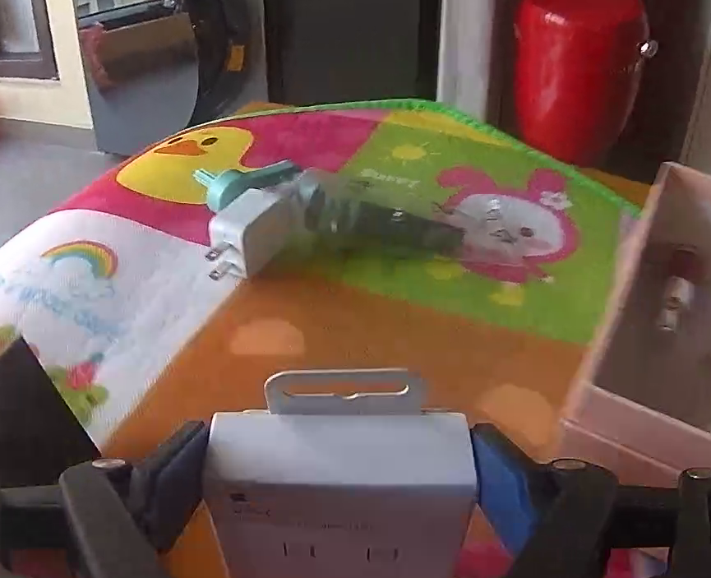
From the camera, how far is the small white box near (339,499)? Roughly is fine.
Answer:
In camera coordinates, the small white box near (339,499) has a depth of 0.12 metres.
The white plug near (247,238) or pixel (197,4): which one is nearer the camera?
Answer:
Weighing the white plug near (247,238) against pixel (197,4) for camera distance, the nearer is the white plug near (247,238).
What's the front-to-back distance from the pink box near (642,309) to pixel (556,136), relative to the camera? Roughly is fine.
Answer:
The depth gap between the pink box near (642,309) and the farther pixel (556,136) is 0.83 metres.
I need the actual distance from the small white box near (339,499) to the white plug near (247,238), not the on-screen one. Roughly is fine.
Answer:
The distance from the small white box near (339,499) to the white plug near (247,238) is 0.22 metres.
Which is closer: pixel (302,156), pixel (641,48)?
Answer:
Out of pixel (302,156) and pixel (641,48), closest to the camera is pixel (302,156).
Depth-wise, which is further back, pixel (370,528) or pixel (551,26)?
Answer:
Of the two, pixel (370,528) and pixel (551,26), the farther is pixel (551,26).
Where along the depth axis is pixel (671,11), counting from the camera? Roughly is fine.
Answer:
The distance between the lens and pixel (671,11) is 1.44 metres.
